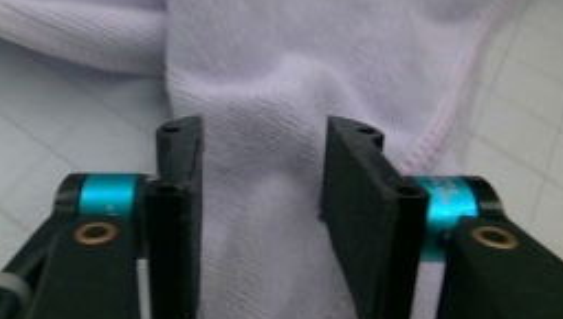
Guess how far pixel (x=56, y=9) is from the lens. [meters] 0.105 meters
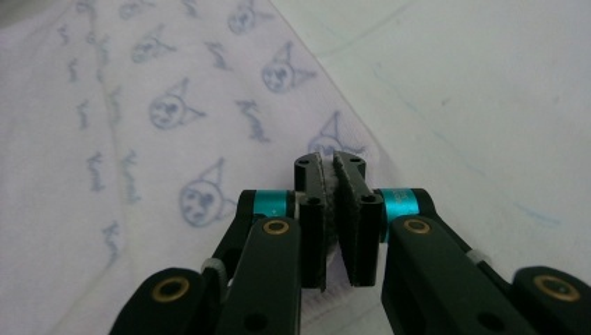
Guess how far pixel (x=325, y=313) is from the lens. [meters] 0.107 meters
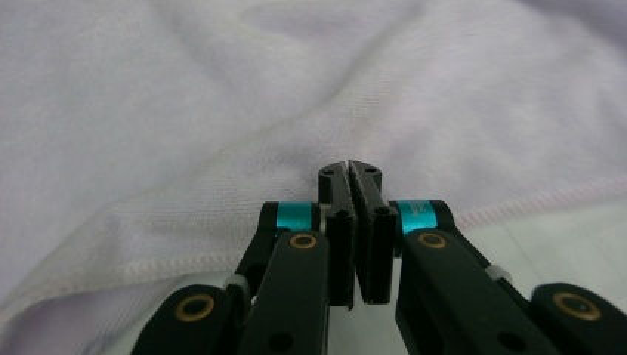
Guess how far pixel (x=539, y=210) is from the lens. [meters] 0.111 meters
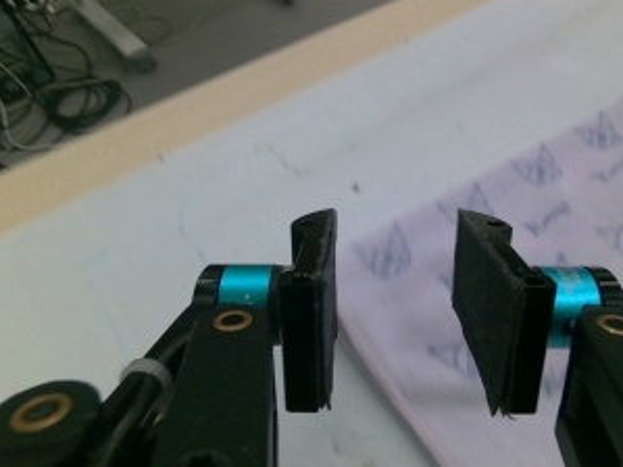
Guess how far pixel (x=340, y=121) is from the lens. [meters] 0.292 meters
